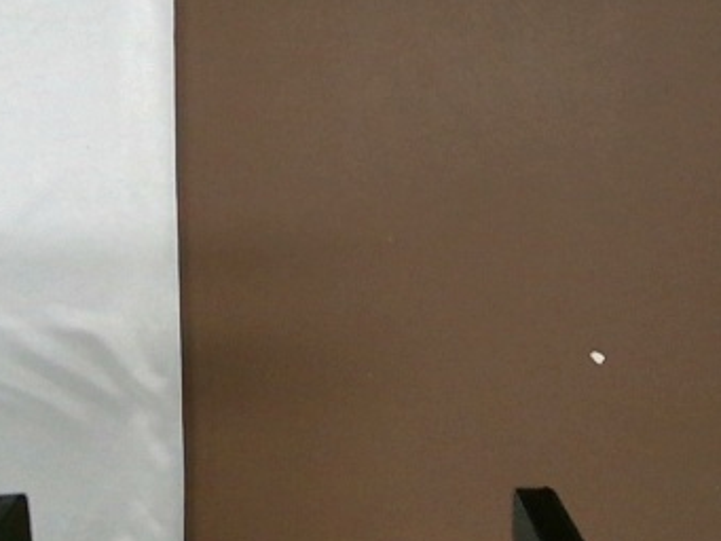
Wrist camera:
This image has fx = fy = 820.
closer to viewer the spot at (540, 516) vs the spot at (595, 508) = the spot at (540, 516)
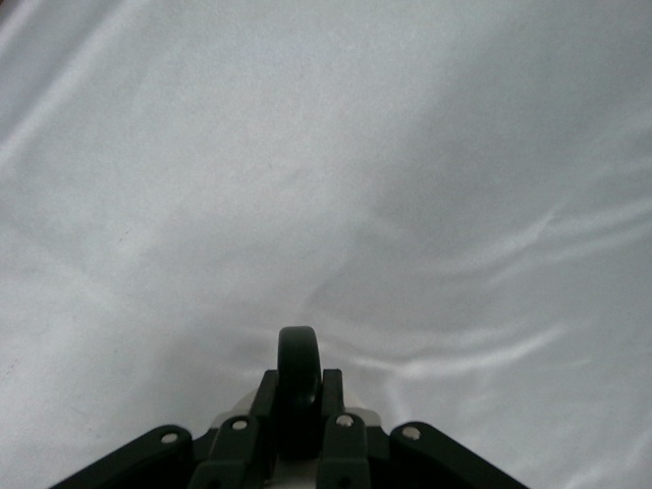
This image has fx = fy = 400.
closer to viewer the spot at (623, 351) vs the spot at (318, 23) = the spot at (318, 23)
